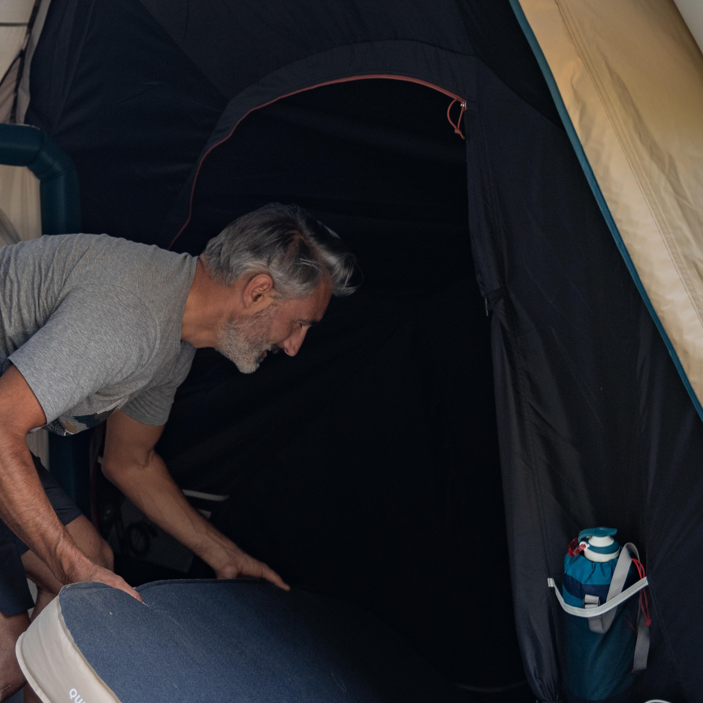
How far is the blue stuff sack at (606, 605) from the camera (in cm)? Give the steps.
Edge pixels: (590, 527), (619, 698)
Real size ≈ 31.0 cm
Size in the image = √((619 - 590)² + (698 - 527)²) = 173 px
Focal length ≈ 1320 px
Distance = focal length × real size / size in the image = 1320 × 31.0 / 173 = 236.5 cm
